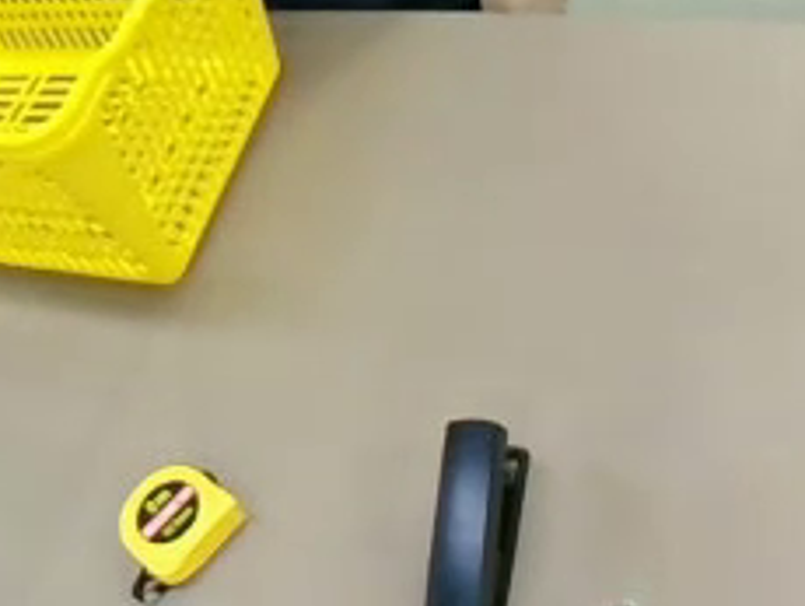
Tell me how wide the round yellow tape measure is. (in cm) Answer: 6.0 cm
what depth is the yellow basket at
(in cm) Answer: 99.9 cm
Distance between the round yellow tape measure located at [180, 516] and the black stapler located at [484, 474] please
(in cm) Answer: 17.7 cm
